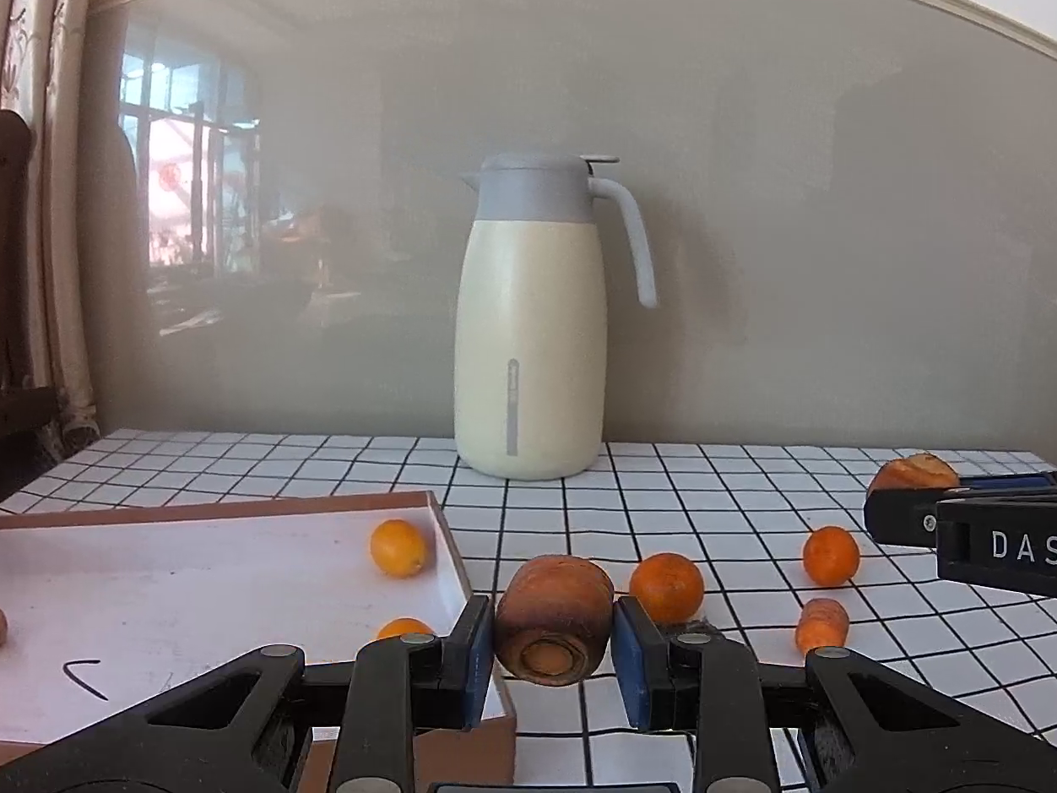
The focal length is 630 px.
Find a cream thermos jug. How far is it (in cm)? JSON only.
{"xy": [528, 384], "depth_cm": 50.7}
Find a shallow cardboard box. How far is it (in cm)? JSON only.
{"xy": [121, 605], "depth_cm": 31.2}
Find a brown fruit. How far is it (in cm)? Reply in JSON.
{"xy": [552, 621], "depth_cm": 13.5}
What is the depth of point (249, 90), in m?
0.54
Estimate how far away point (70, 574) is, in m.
0.33
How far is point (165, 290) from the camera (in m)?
0.61
